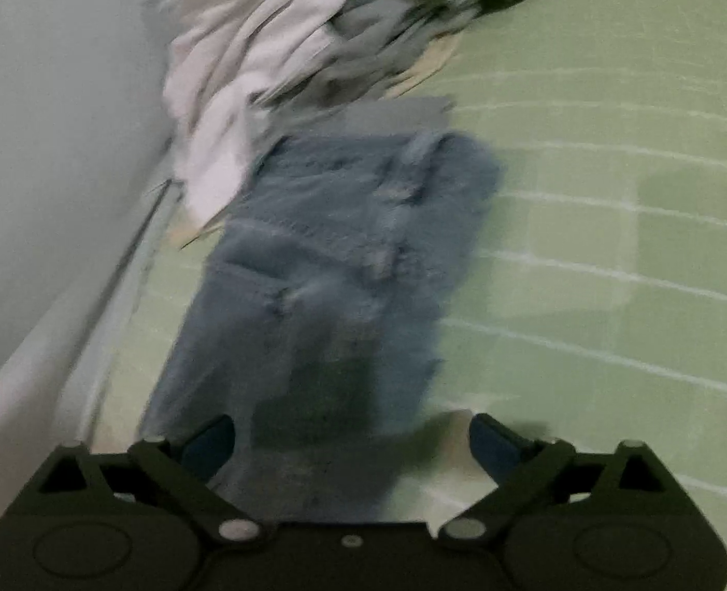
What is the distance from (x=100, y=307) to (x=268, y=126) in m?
0.286

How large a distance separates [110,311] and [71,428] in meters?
0.151

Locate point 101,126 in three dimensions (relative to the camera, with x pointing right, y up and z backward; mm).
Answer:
(-284, 193, -325)

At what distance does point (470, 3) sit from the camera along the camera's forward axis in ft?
0.768

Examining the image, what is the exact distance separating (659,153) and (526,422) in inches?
5.63

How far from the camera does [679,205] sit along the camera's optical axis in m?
0.123

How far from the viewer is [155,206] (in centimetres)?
42.1

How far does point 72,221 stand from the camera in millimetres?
321

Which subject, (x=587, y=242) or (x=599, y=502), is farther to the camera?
(x=587, y=242)

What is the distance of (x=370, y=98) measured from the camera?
0.265m

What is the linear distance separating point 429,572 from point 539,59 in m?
0.279

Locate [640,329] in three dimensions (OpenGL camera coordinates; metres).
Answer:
(0.103, -0.011, -0.117)

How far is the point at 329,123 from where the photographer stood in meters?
0.260

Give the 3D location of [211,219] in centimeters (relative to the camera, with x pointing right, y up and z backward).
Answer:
(-13.3, 6.9, -31.8)

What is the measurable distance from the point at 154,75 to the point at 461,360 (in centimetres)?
46.7

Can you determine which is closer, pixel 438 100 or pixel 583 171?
pixel 583 171

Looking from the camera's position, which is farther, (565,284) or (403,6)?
(403,6)

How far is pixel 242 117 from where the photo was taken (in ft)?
0.894

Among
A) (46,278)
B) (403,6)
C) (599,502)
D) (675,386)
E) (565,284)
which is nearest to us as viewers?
(599,502)

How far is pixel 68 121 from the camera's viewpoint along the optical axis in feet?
0.934

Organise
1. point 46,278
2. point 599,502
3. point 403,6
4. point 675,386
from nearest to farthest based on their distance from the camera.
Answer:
point 599,502
point 675,386
point 403,6
point 46,278

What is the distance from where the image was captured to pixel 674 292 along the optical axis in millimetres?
113

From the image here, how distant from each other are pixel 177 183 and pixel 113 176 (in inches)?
3.42
